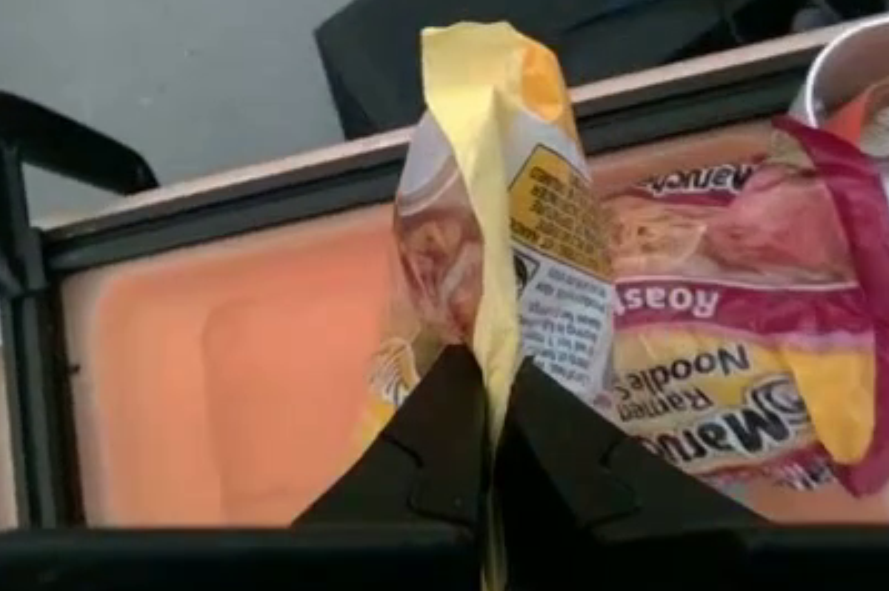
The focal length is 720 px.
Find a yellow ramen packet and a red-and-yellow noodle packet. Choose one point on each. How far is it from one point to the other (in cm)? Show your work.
Yellow ramen packet: at (503, 289), depth ≈ 9.1 cm
Red-and-yellow noodle packet: at (770, 389), depth ≈ 19.5 cm
Gap across the image ≈ 9.4 cm
Depth gap = 19.5 - 9.1 = 10.4 cm
Total distance = √(gap across the image² + depth gap²) = √(9.4² + 10.4²) = 14.0 cm
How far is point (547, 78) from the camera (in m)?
0.112
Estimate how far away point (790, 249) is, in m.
0.196
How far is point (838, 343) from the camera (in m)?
0.187
